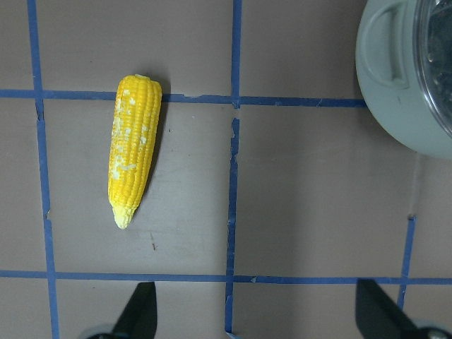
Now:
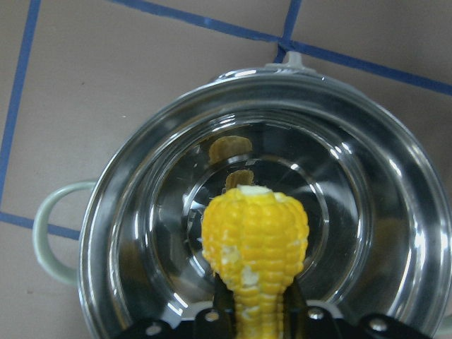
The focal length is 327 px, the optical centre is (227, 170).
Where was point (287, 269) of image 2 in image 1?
moved
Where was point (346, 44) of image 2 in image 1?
out of view
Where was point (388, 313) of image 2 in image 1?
out of view
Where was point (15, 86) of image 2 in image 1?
out of view
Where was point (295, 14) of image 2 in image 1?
out of view
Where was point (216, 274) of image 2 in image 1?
moved
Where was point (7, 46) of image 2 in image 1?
out of view
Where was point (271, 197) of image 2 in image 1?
moved
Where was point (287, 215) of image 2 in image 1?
moved
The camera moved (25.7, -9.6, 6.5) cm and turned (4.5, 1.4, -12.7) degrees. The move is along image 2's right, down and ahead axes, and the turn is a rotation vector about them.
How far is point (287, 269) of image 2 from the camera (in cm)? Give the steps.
Same point in image 1: it moved, so can't triangulate
Estimated depth ~ 13.5 cm
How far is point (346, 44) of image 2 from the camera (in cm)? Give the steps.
Same point in image 1: out of view, so can't triangulate
Estimated depth ~ 32.2 cm
